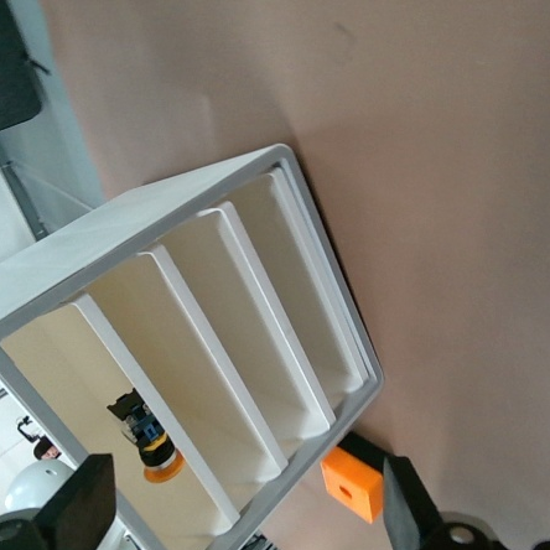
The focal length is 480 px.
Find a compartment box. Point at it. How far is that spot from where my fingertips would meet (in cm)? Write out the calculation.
Where the fingertips would meet: at (248, 484), depth ~ 16.4 cm
Compartment box: at (240, 527), depth ~ 43.4 cm
Ahead = object depth - fingertip depth = 43.4 - 16.4 = 27.0 cm
Right of the fingertips ~ -2.4 cm
Down from the fingertips ~ 14.2 cm
Straight-line distance = sqrt(ahead**2 + right**2 + down**2) = sqrt(27.0**2 + (-2.4)**2 + 14.2**2) = 30.6 cm
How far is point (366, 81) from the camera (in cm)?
34.6
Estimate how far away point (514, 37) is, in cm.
26.4
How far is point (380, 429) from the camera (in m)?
0.603
